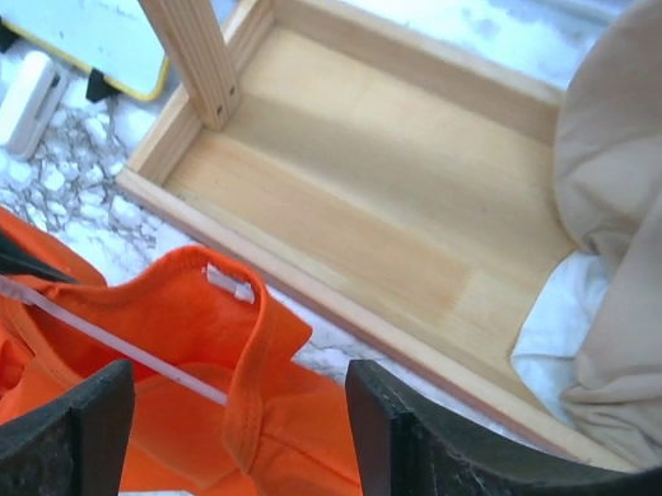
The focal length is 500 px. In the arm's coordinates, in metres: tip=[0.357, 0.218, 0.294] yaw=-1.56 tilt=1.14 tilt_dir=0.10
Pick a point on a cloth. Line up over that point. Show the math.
Cloth: pixel (612, 125)
Where the gripper would land: (273, 386)
Offset right in the image ≈ 0.224 m
Offset up in the image ≈ 0.188 m
Image right, in the arm's axes = (cos(yaw), sin(yaw)) = (cos(-1.56), sin(-1.56)) = (0.011, -1.000)
Image up, in the arm's axes = (-sin(yaw), cos(yaw)) = (1.000, 0.011)
Move = offset right × image right + offset up × image up = 0.224 × (0.011, -1.000) + 0.188 × (1.000, 0.011) = (0.190, -0.222) m
Goal = tip + move = (0.357, 0.218) + (0.190, -0.222) = (0.547, -0.004) m
Distance to move = √(0.190² + (-0.222)²) = 0.292 m
Lined up already (within 0.02 m)? 0.292 ≥ 0.02, so no
